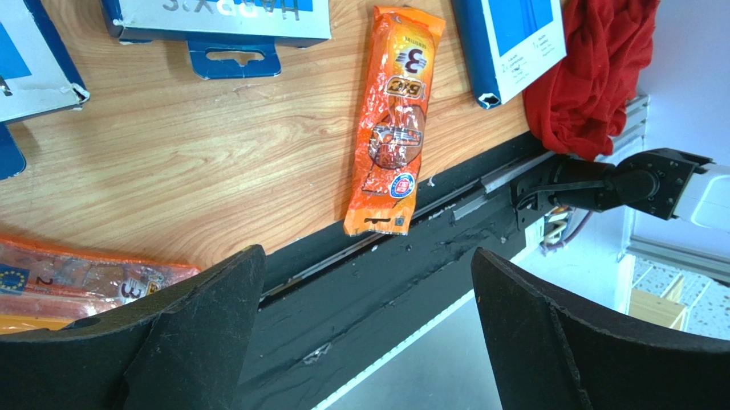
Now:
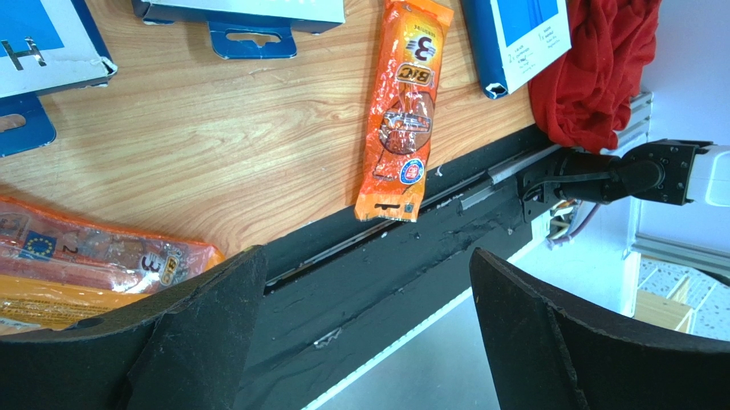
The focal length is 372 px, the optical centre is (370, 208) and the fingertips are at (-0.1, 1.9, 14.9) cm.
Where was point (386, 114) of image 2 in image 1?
[375, 128]
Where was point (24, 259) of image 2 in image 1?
out of view
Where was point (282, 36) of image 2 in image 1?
[266, 53]
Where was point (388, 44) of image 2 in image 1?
[377, 57]
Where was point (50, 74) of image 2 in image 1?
[16, 103]
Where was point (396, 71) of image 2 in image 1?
[385, 85]
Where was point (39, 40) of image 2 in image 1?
[4, 68]
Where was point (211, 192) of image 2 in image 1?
[195, 213]
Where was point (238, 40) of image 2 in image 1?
[219, 60]
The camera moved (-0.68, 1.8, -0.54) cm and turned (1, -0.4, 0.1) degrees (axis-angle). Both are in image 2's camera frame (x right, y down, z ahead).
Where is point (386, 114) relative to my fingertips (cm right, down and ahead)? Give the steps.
Match in image 1: (375, 128)
Lens distortion: small
Corrected for the turn = (375, 128) rotated by (-1, 0.4, -0.1) degrees = (377, 135)
Disparity in y = 135 − 114 = 21 px
Pixels from centre = 135 − 208 = -73 px
Depth = (focal length × move down − pixels from centre × move ahead) ÷ disparity = (372 × 1.8 − (-73) × (-0.54)) ÷ 21 = (669.6 − 39.42) ÷ 21 = 630.18 ÷ 21 = 30.0 cm
Right of the camera = (x − centre x) × depth ÷ focal length = (386 − 370) × 30.0 ÷ 372 = 1.3 cm
Down from the camera = (y − centre y) × depth ÷ focal length = (114 − 208) × 30.0 ÷ 372 = -7.6 cm
Offset = (right, down, depth) − fingertips = (1.3, -7.6, 30.0) − (-0.1, 1.9, 14.9) = (1.4, -9.5, 15.1) cm
Is that point where the fingertips would close? no
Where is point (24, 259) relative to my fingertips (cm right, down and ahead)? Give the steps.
Match in image 1: out of view, so can't triangulate
Depth ≈ 17.1 cm
Right of the camera ≈ -16.1 cm
Down from the camera ≈ 2.4 cm
Offset = (right, down, depth) − fingertips = (-16.1, 2.4, 17.1) − (-0.1, 1.9, 14.9) = (-16.0, 0.5, 2.2) cm
Is that point where the fingertips would close? no
